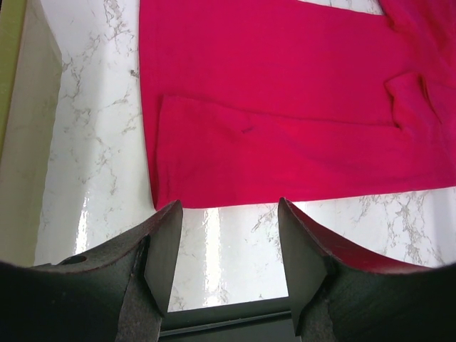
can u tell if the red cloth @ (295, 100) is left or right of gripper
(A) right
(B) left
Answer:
A
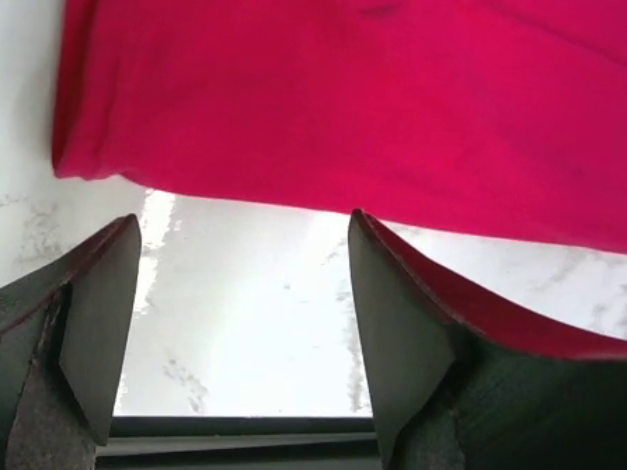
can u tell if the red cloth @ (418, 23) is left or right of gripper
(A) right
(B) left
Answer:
A
